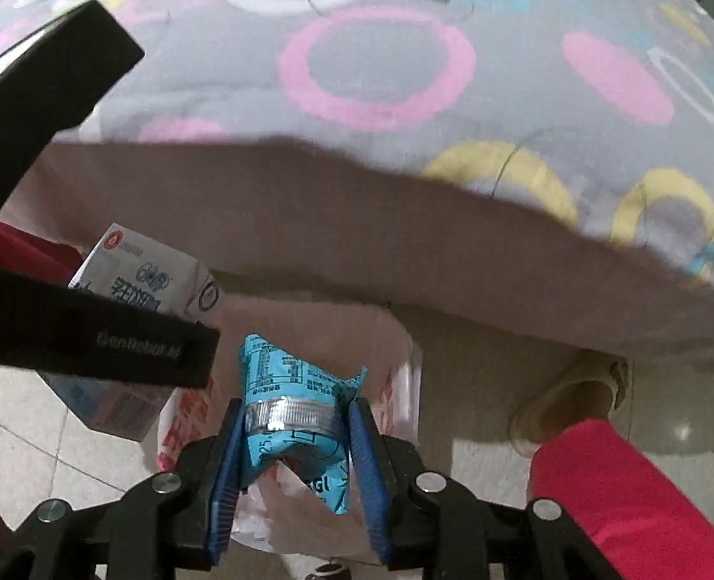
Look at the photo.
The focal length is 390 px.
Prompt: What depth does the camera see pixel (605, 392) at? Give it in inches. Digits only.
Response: 19.1

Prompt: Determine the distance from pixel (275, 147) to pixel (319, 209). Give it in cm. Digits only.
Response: 7.4

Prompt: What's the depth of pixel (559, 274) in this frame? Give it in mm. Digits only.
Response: 255

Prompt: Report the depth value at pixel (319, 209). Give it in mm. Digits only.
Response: 247

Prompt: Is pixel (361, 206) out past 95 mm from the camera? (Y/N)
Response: Y

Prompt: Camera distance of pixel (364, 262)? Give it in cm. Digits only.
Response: 32.0

